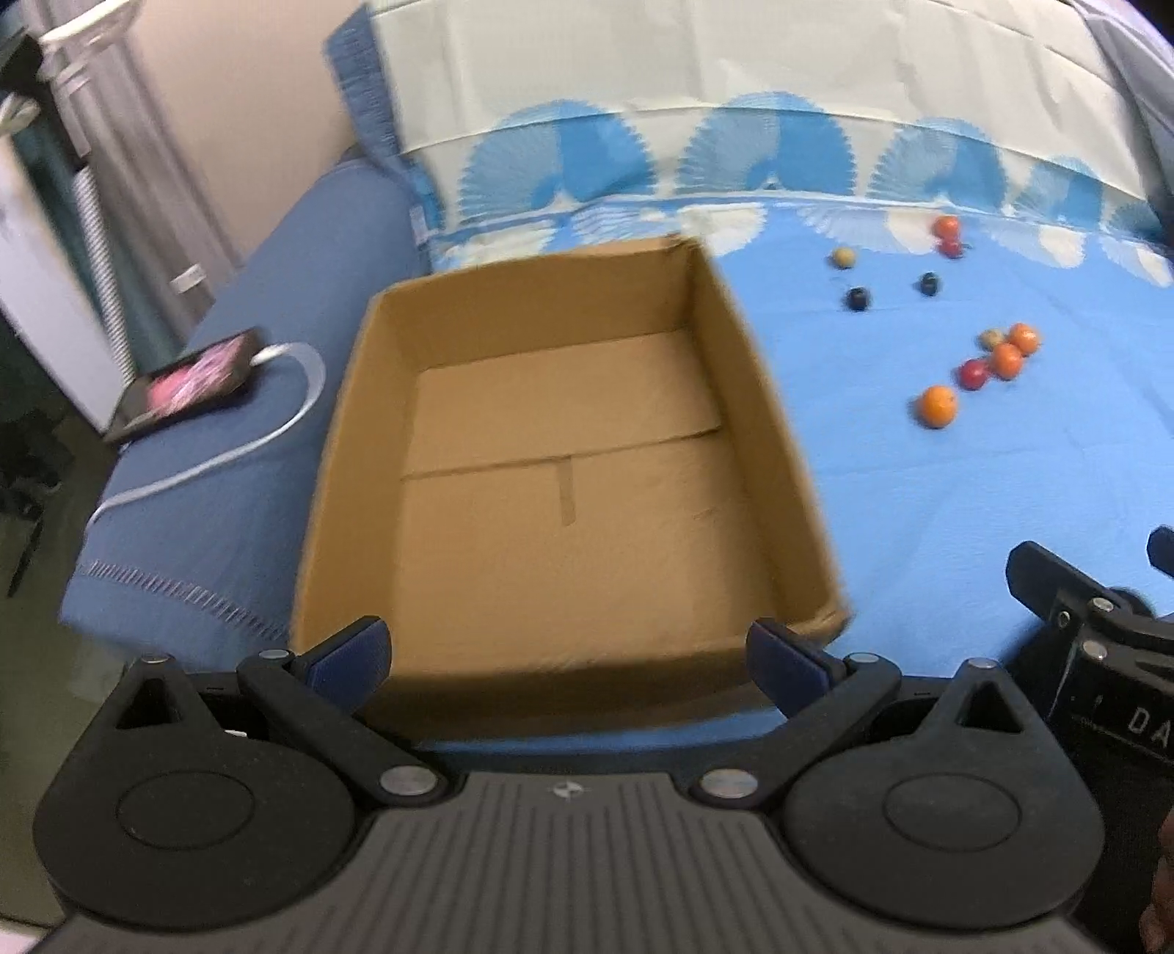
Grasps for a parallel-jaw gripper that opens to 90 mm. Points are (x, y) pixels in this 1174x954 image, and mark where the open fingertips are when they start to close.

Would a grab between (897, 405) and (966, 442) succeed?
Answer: No

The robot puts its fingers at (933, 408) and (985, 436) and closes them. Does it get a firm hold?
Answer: No

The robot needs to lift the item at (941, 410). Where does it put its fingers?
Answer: [[909, 397], [960, 426]]

